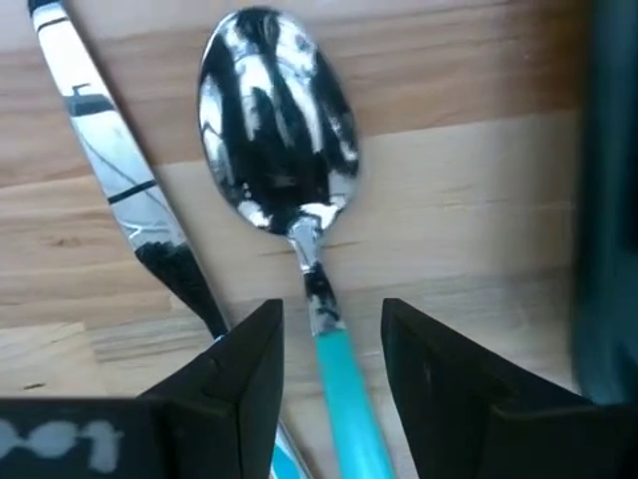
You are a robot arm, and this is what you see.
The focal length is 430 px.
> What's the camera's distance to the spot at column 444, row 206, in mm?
It's about 126 millimeters away.
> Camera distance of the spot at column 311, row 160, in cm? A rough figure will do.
Its depth is about 11 centimeters.
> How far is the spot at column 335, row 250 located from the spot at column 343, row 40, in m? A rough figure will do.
Close to 0.06 meters.
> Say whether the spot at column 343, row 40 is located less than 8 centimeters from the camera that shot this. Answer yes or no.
No.
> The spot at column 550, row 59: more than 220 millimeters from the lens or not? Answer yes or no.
No.
